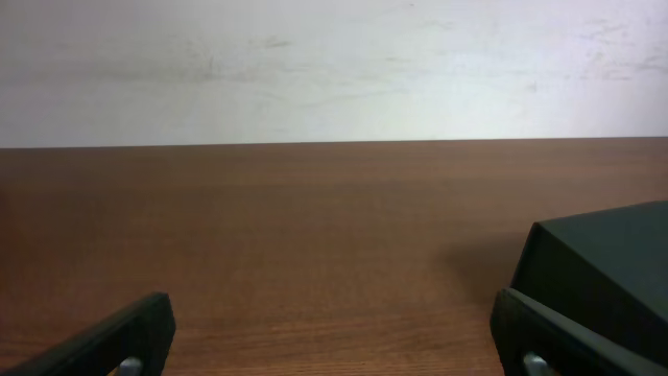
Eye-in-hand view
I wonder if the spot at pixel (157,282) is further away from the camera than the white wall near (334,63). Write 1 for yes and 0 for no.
0
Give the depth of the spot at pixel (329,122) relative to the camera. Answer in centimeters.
60.8
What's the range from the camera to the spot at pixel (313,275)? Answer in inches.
13.3
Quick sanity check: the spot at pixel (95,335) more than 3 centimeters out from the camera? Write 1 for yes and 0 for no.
1
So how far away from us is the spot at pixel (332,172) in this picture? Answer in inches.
20.6
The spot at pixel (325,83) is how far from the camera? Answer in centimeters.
57.1
